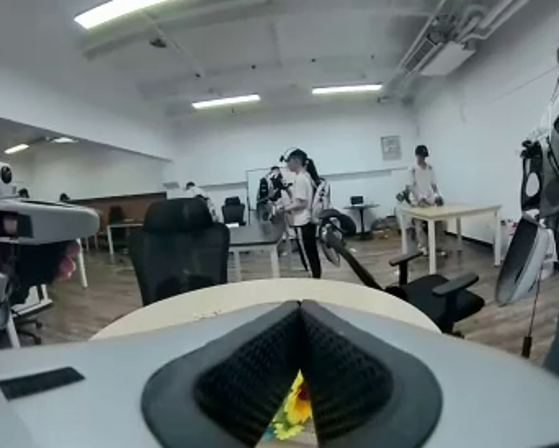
Work out which of the point at (228, 164) and the point at (458, 264) is closer to the camera. Use a full sentence.
Between the point at (228, 164) and the point at (458, 264), the lens is nearest to the point at (458, 264).

which one is more distant the point at (371, 147) or the point at (113, 300)
Use a full sentence.
Between the point at (371, 147) and the point at (113, 300), the object deeper in the scene is the point at (371, 147).

what is distance of the point at (504, 94) to the camera
No need to be exact. Use a full sentence.
From the viewpoint of this photo, the point at (504, 94) is 2.2 m away.

Less than 2 m between the lens and the point at (455, 103)? True or false?
False

Given 1 m, is the point at (110, 22) nearer the camera than that? True or false?
False

Tell me how far it is between the point at (113, 300) and the point at (110, 22). No need to be exact. Use a full sentence.
The vector from the point at (113, 300) to the point at (110, 22) has a length of 3.8 m.

